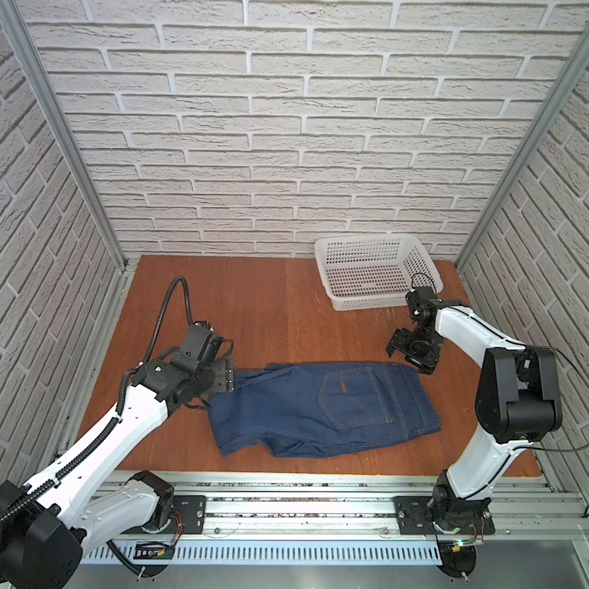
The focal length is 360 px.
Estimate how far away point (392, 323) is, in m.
1.098
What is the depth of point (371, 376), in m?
0.928
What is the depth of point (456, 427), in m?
0.888
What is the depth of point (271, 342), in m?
1.045
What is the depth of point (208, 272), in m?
1.224
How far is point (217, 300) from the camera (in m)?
1.136
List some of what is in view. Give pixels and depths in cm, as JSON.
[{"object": "dark blue denim trousers", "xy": [283, 411], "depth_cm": 87.6}, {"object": "white plastic laundry basket", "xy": [357, 271], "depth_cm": 122.4}, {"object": "aluminium base rail frame", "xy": [254, 517], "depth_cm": 76.6}]
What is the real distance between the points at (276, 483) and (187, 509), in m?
0.202
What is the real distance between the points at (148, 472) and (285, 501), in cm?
30.1
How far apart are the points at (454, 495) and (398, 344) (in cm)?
33.5
